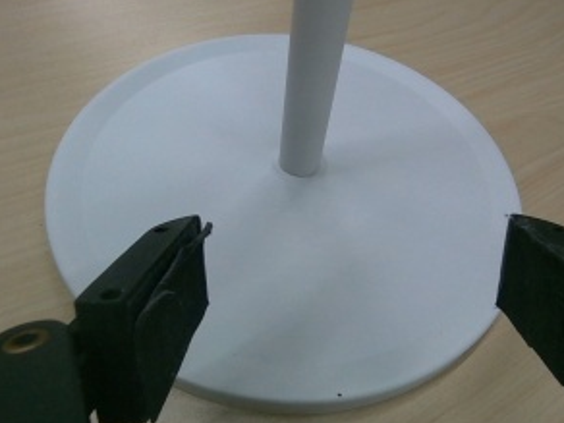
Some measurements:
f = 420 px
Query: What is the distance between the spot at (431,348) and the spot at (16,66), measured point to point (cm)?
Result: About 25.4 cm
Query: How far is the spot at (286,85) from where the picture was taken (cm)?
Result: About 15.8 cm
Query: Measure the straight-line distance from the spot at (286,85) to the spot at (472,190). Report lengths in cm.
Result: About 10.1 cm
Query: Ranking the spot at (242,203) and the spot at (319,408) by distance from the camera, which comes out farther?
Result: The spot at (242,203)
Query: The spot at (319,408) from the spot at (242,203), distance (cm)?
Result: About 8.5 cm
